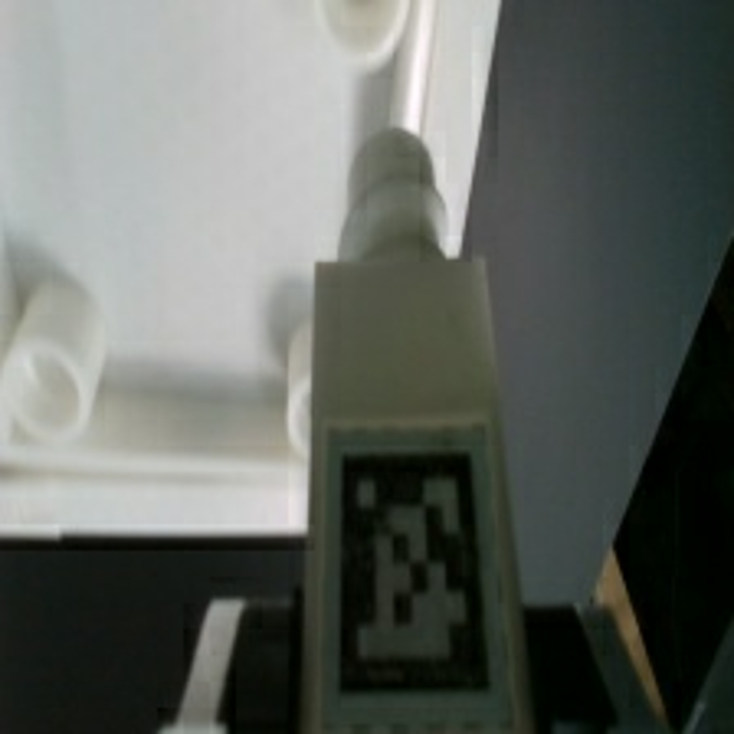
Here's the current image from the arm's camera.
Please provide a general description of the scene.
A pale, block-shaped piece with a rounded, narrower tip and a patterned label on its face is held between dark gripper fingers in the foreground. Beyond it lies a white, tray-like part with raised edges and hollow cylindrical posts. The surrounding surfaces are dark grey and black.
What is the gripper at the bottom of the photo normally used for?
Grasping and holding objects.
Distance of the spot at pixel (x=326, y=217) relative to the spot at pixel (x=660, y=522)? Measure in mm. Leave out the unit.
1225
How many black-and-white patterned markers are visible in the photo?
There is one black-and-white patterned marker visible.
